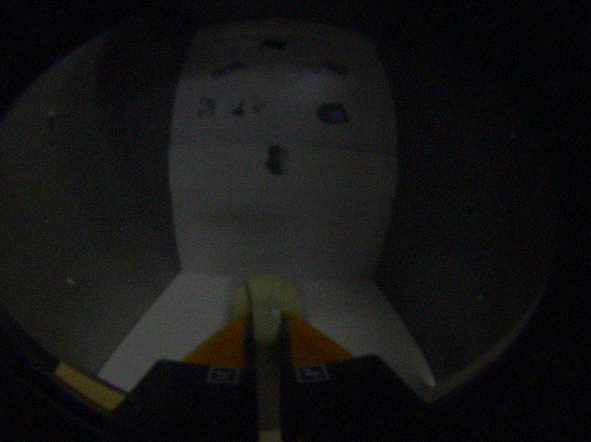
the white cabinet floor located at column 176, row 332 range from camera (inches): 6
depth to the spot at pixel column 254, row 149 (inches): 10
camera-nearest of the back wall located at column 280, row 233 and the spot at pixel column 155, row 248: spot at pixel column 155, row 248
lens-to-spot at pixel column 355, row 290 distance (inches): 11
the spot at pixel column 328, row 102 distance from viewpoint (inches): 10
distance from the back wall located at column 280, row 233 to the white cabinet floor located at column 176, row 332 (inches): 8
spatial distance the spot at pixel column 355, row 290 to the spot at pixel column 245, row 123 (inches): 13
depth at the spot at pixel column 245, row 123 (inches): 10
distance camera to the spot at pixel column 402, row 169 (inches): 10
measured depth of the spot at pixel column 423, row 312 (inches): 7
